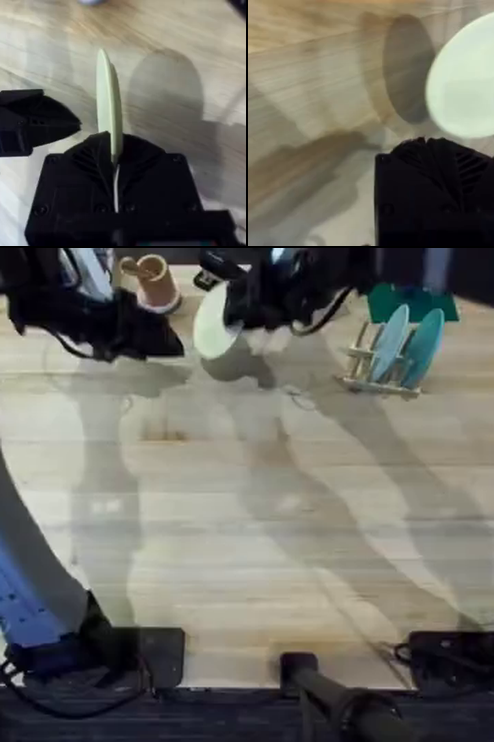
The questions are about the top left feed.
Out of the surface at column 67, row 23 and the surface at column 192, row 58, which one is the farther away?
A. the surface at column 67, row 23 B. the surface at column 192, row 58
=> A
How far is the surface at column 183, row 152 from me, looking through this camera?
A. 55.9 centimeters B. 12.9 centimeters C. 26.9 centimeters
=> C
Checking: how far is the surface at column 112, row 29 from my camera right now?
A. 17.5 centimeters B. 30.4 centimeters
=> B
